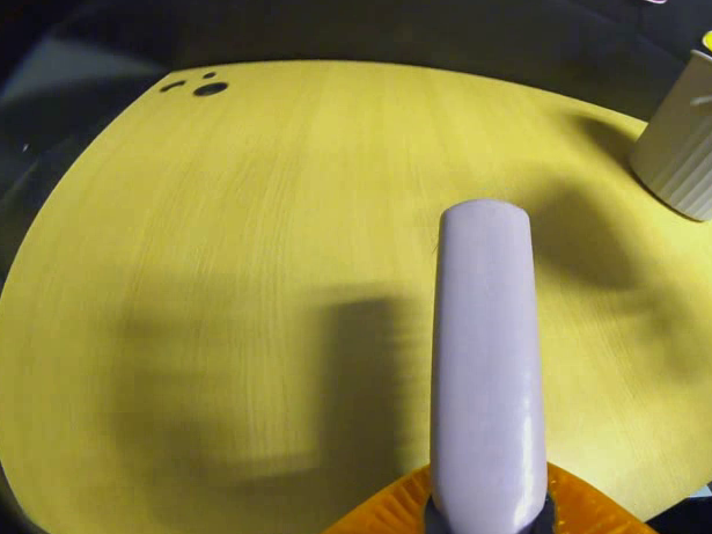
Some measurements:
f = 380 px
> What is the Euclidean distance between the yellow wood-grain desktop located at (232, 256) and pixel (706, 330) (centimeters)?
42.7 cm
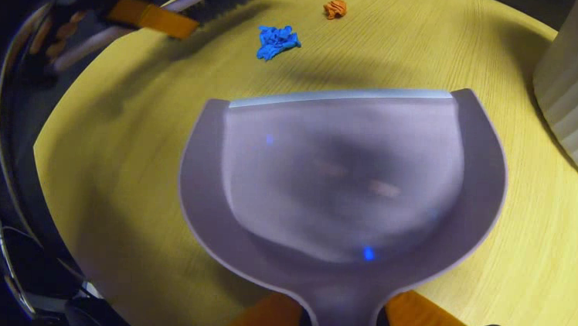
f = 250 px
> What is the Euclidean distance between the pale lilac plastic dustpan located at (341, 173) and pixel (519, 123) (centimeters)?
16.5 cm
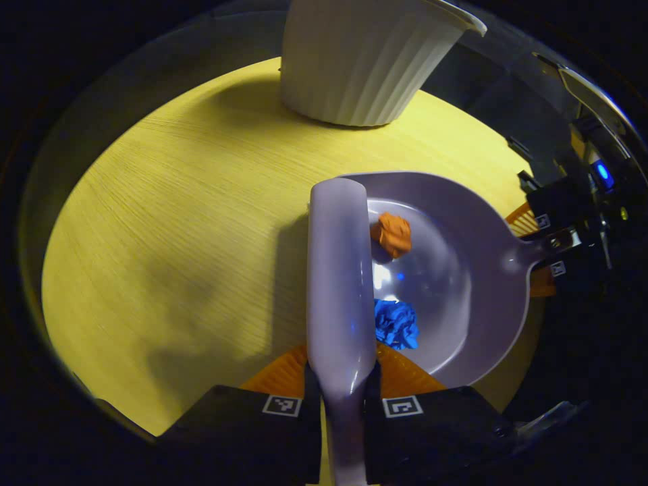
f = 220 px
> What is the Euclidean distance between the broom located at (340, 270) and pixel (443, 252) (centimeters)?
11.9 cm
